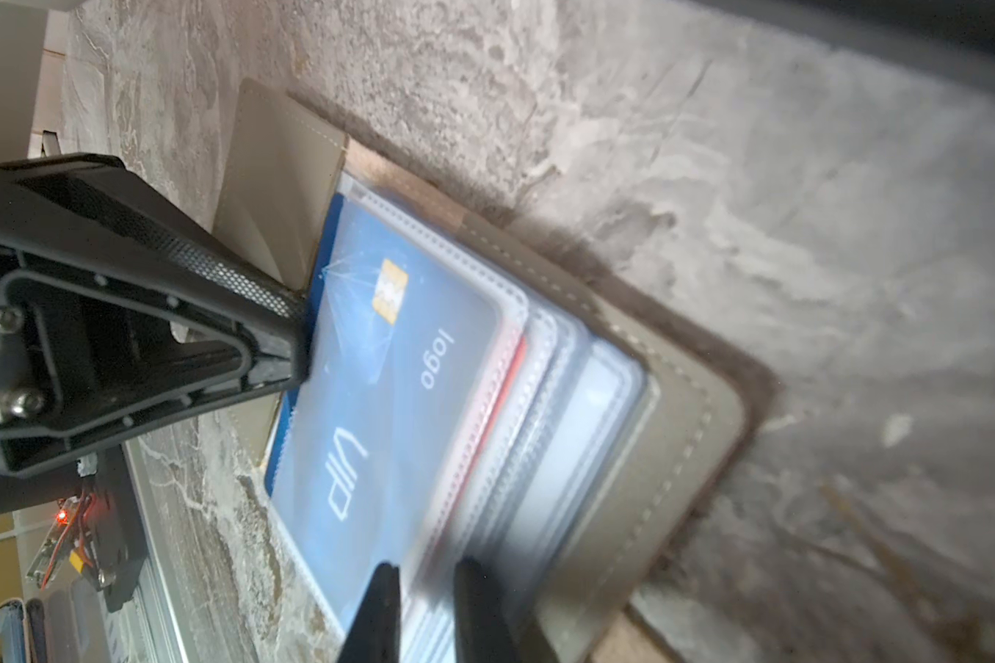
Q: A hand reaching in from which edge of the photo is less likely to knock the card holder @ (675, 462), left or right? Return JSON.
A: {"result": "left"}
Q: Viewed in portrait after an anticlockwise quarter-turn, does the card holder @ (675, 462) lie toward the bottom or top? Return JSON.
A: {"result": "top"}
